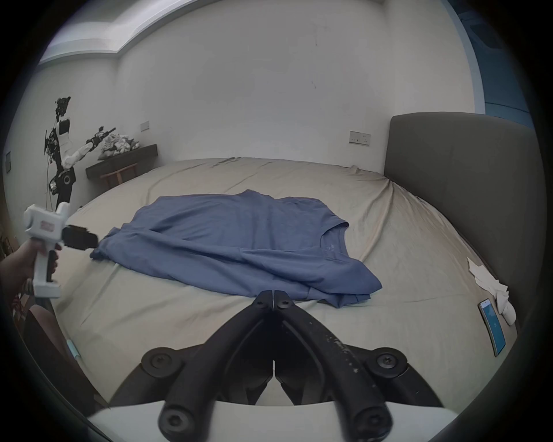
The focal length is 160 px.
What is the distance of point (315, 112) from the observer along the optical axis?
1041 millimetres

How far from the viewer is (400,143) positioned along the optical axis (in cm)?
82.1

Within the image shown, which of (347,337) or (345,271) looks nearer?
(347,337)

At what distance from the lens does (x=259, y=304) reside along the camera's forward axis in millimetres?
89

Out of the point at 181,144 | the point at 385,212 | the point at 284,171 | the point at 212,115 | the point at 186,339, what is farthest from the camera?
the point at 181,144

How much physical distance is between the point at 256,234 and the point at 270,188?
332mm

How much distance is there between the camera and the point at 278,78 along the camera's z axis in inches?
37.01

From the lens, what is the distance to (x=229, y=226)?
16.18 inches

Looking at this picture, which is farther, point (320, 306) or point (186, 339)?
point (320, 306)

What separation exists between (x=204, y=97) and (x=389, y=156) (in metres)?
1.610

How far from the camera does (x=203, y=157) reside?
4.485 feet

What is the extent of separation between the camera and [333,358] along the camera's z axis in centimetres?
4.4

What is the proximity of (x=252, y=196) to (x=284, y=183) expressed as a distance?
23.4cm

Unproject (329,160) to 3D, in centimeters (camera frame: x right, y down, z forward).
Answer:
(42.9, -48.8, 121.4)

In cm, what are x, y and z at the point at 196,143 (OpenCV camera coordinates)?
(-74.4, -72.8, 130.0)

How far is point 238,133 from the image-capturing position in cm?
121.5

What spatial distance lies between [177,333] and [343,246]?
35.9 centimetres

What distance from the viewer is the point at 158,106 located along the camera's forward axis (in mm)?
1114

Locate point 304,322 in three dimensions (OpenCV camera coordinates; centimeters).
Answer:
(1.4, 5.0, 7.0)

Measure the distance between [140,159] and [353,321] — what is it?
1.933m

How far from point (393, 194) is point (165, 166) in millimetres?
1701

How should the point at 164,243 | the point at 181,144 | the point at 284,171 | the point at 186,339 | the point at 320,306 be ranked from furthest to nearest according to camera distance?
the point at 181,144 → the point at 284,171 → the point at 164,243 → the point at 320,306 → the point at 186,339

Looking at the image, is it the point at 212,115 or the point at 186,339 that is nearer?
the point at 186,339
